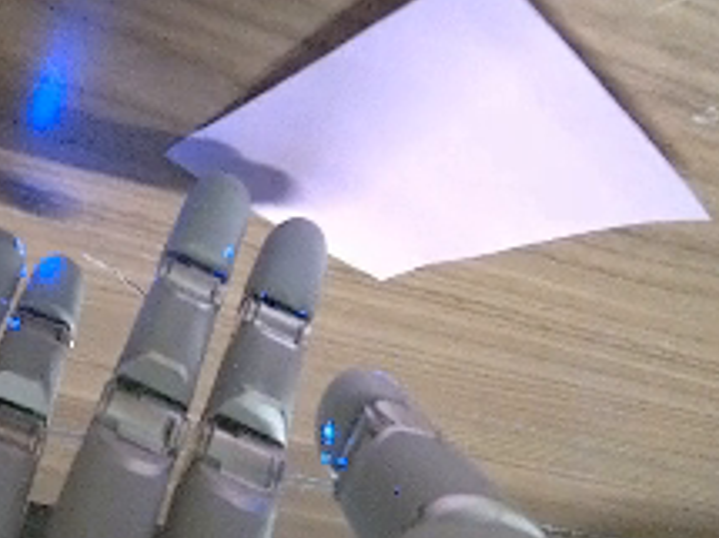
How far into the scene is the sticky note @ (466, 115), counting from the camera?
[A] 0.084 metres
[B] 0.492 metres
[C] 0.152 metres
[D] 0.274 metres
[C] 0.152 metres
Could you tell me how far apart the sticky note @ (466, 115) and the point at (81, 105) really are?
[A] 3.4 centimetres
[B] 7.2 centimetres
[B] 7.2 centimetres
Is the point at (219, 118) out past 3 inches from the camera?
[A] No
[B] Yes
[B] Yes
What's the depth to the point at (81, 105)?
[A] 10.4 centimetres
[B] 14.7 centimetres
[B] 14.7 centimetres
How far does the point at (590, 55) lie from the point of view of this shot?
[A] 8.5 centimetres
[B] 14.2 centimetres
[B] 14.2 centimetres
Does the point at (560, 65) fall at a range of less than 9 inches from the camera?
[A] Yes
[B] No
[A] Yes
